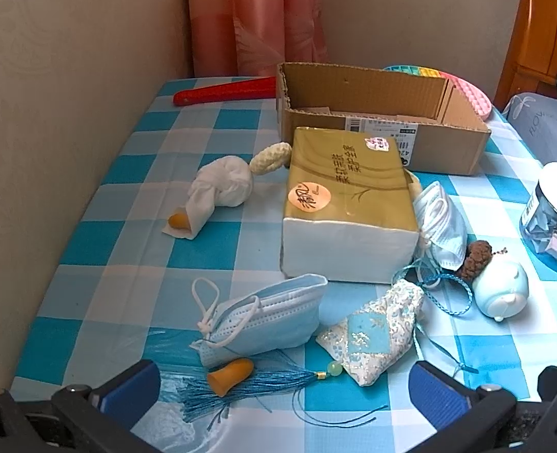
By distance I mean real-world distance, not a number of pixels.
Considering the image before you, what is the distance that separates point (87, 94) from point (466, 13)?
121.1 centimetres

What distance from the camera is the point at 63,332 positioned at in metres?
0.251

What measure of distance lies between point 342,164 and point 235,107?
0.869 ft

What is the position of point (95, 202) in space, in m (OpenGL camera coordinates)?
(-0.190, 0.029, -0.365)

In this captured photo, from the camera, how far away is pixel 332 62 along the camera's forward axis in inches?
47.08

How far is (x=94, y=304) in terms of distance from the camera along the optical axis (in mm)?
272

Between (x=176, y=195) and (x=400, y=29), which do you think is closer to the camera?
(x=176, y=195)

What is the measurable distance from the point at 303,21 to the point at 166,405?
706 mm

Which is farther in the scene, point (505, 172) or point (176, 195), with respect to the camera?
point (505, 172)

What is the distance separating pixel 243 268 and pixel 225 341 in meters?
0.093

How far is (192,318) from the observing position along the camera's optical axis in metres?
0.264

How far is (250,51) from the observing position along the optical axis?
62.8cm

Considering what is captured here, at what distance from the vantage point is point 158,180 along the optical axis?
0.387m

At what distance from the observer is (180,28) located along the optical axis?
63.2 cm

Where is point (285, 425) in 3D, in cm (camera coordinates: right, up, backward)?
(0.4, -11.8, -20.7)

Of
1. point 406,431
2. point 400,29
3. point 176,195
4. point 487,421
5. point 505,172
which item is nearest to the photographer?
point 487,421

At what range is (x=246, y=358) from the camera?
0.230 m

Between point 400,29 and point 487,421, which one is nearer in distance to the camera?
point 487,421

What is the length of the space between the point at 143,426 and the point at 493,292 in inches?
10.08

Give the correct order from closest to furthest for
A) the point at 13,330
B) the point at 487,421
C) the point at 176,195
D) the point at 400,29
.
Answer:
the point at 487,421 < the point at 13,330 < the point at 176,195 < the point at 400,29

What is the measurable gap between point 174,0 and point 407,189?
552 millimetres

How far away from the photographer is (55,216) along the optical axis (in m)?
0.301

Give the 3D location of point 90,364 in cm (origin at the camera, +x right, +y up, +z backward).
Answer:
(-13.4, -9.3, -23.3)
